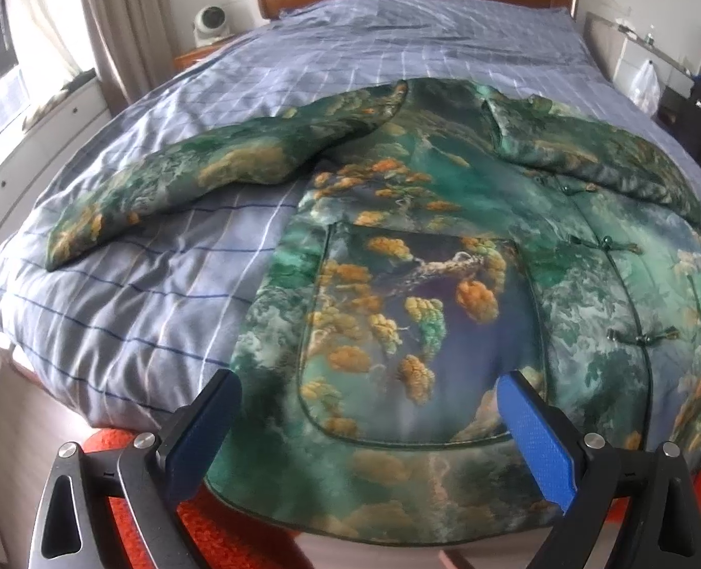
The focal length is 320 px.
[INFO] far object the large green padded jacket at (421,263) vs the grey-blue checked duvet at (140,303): The grey-blue checked duvet
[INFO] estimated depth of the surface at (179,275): 26 cm
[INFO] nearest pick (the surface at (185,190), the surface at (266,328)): The surface at (266,328)
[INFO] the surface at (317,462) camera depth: 15 cm
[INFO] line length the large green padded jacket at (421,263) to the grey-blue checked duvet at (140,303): 24 cm
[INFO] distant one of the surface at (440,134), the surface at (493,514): The surface at (440,134)
